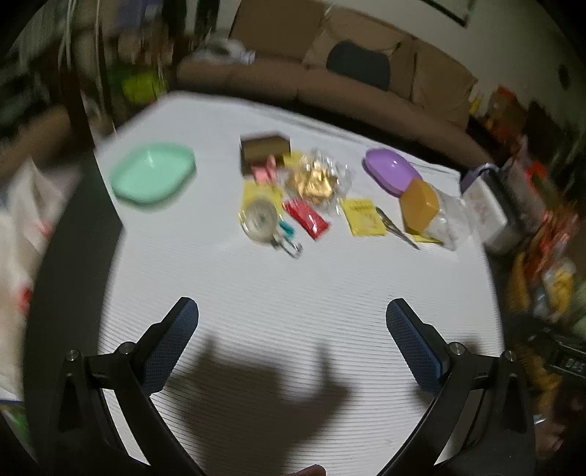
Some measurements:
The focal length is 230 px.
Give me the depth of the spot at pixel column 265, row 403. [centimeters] About 16.9 centimeters.
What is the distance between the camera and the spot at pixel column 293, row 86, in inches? The camera is 32.8 inches from the spot at pixel column 293, row 86.
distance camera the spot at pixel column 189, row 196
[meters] Looks like 0.292 meters.
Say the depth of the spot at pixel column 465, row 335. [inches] 9.7 inches.
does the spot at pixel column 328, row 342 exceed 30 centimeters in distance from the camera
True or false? false
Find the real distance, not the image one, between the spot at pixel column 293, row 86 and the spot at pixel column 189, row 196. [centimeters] Looks like 82.2 centimeters.
